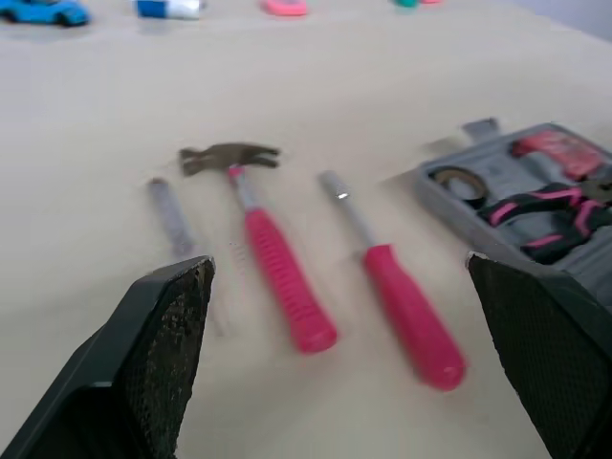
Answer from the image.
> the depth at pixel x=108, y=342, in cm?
around 6.0 centimeters
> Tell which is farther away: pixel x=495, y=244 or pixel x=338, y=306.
pixel x=495, y=244
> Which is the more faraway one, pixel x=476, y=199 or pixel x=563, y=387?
pixel x=476, y=199
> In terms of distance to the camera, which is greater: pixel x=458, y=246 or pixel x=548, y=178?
pixel x=548, y=178
